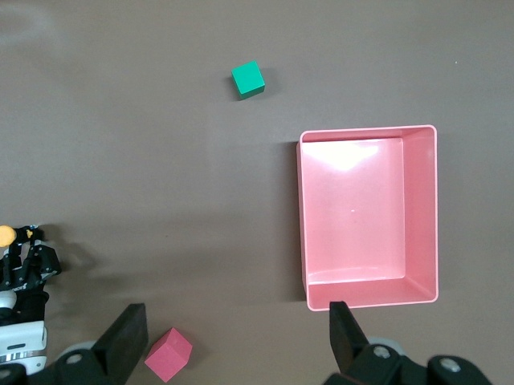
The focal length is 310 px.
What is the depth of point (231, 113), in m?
0.620
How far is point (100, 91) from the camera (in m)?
0.606
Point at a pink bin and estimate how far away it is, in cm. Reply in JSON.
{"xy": [434, 216], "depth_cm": 57.2}
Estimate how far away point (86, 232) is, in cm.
62.8
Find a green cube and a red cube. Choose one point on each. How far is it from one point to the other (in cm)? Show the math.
Green cube: at (249, 79), depth ≈ 57.2 cm
Red cube: at (168, 354), depth ≈ 59.7 cm
Offset in the image plane ≈ 54.5 cm
Depth offset = 59.7 − 57.2 = 2.5 cm
Straight-line distance = √(offset in the image plane² + depth offset²) = √(54.5² + 2.5²) = 54.6 cm
